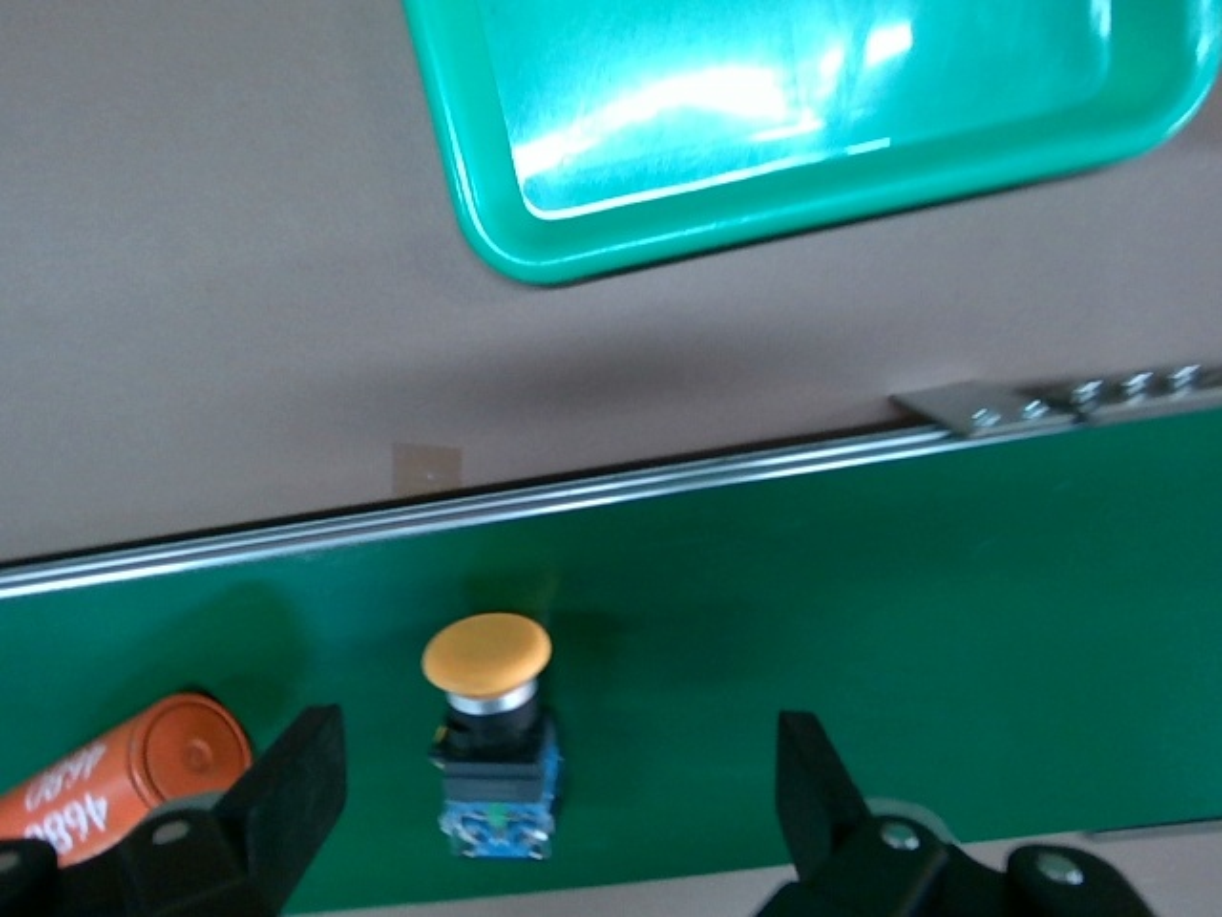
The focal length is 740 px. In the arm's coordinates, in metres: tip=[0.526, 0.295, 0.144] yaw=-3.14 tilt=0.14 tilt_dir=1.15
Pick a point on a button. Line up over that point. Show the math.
Button: at (493, 738)
Where the gripper would land: (594, 584)
Gap right in the image ~ -0.029 m
Gap up in the image ~ -0.038 m
Image right, in the arm's axes = (cos(yaw), sin(yaw)) = (cos(-3.14), sin(-3.14)) = (-1.000, -0.002)
Image up, in the arm's axes = (-sin(yaw), cos(yaw)) = (0.002, -1.000)
Move = gap right * image right + gap up * image up = -0.029 * (-1.000, -0.002) + (-0.038) * (0.002, -1.000) = (0.029, 0.038) m
Goal = tip + move = (0.526, 0.295) + (0.029, 0.038) = (0.555, 0.333) m
Length of the move = sqrt(0.029**2 + 0.038**2) = 0.048 m
Lined up to begin with (within 0.02 m)? 0.048 >= 0.02, so no
